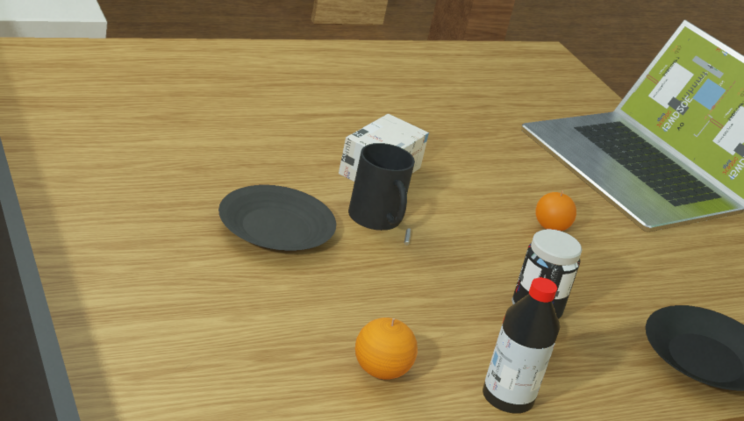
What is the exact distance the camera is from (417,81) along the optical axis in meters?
2.208

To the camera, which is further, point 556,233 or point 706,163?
point 706,163

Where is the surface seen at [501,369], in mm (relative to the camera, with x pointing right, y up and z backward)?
(154, -189, -1439)

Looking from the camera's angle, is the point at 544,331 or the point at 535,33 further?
the point at 535,33

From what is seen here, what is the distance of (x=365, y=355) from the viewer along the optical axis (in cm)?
143.6

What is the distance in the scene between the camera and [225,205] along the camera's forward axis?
5.556 feet

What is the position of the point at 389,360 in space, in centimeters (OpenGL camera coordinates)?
(2.0, -17.8, -142.8)

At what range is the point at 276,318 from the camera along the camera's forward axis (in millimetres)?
1529

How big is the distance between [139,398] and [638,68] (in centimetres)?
357.5

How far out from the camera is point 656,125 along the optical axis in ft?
7.094

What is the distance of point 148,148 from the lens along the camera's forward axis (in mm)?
1823

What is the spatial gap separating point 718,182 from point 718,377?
542 millimetres

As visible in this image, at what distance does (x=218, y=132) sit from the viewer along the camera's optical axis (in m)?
1.905

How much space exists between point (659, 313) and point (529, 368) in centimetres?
32.4

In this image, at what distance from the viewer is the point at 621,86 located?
4438 mm

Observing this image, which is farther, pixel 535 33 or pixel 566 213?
pixel 535 33

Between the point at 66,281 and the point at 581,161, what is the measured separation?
0.916 m

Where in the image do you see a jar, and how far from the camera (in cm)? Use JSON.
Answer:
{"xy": [551, 264], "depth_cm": 158.3}
